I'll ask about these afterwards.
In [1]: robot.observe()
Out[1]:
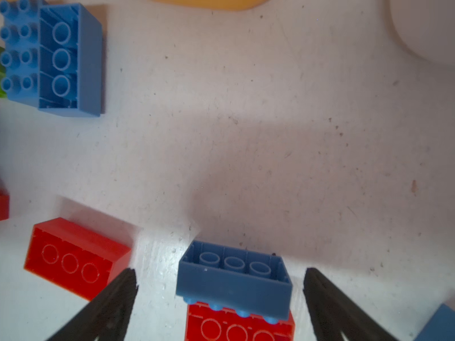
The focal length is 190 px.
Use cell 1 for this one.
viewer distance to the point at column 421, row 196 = 12.6 cm.
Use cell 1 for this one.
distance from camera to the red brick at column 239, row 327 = 12.2 cm.
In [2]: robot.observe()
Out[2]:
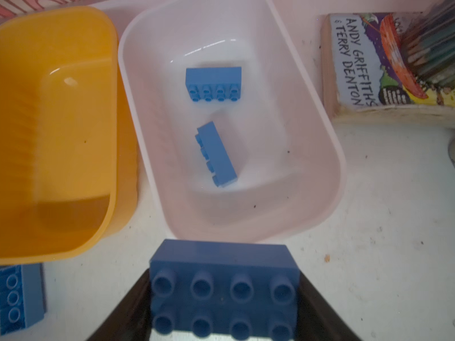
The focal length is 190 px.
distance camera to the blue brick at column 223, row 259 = 7.6 cm.
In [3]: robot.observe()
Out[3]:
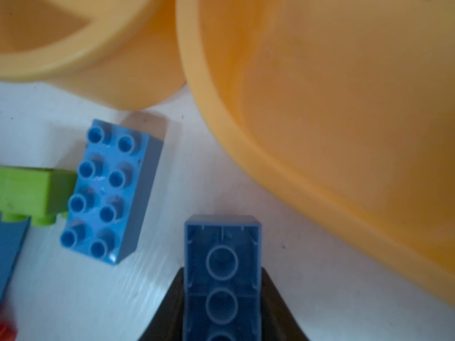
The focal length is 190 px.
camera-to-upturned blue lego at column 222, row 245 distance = 7.7 cm.
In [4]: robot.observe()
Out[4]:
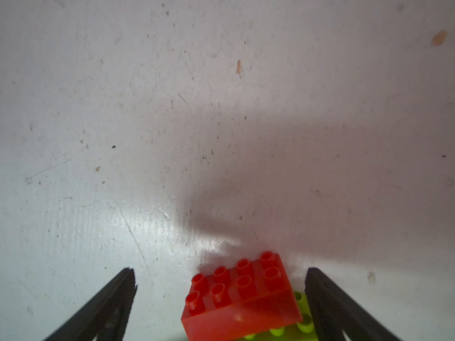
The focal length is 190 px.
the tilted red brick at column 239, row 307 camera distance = 10.3 cm.
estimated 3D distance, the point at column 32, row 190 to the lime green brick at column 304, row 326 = 19.5 cm.
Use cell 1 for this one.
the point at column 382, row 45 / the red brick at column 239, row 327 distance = 18.8 cm.
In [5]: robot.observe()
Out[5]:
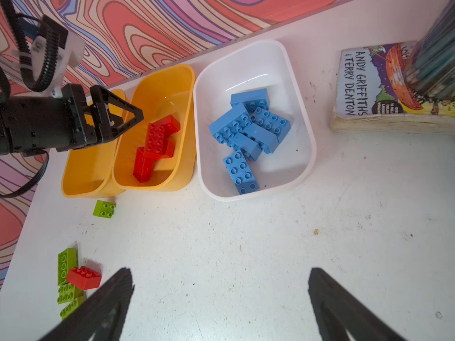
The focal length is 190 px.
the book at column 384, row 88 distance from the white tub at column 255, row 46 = 19.7 cm.
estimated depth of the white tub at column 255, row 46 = 32.8 cm.
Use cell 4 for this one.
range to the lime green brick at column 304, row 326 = 10.6 cm.
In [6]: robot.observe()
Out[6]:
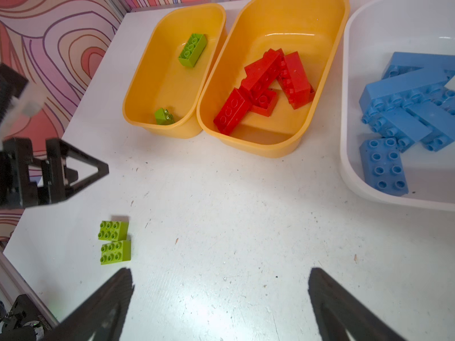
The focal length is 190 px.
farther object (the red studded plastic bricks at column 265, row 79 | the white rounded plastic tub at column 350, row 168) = The red studded plastic bricks.
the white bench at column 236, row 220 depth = 29.0 cm.
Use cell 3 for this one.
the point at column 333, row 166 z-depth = 10.3 cm.
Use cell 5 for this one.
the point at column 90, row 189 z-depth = 46.1 cm.
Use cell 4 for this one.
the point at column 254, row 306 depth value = 10.3 cm.
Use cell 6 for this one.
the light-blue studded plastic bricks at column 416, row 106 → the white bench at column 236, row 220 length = 25.3 cm.
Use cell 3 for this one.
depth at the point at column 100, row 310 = 11.0 cm.
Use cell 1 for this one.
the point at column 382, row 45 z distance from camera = 12.5 cm.
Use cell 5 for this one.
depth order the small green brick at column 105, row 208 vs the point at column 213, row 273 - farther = The small green brick at column 105, row 208.
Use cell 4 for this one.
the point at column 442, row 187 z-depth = 12.1 cm.
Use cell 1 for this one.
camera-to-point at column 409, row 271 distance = 12.8 cm.
